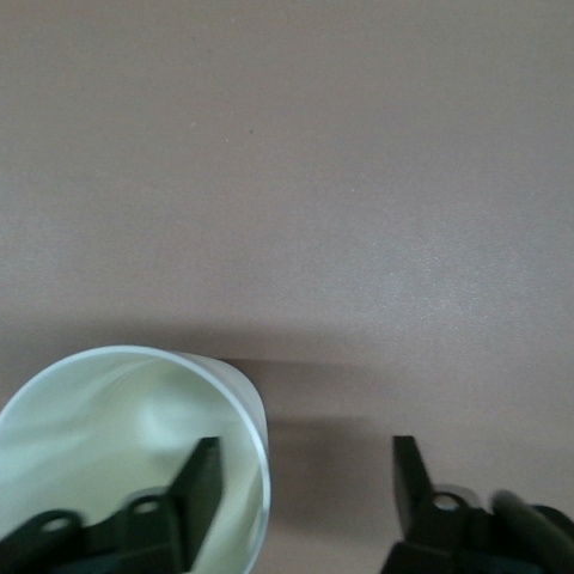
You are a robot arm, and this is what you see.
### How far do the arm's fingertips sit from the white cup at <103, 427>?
Measured from the fingertips, the white cup at <103, 427> is 7.4 cm away.

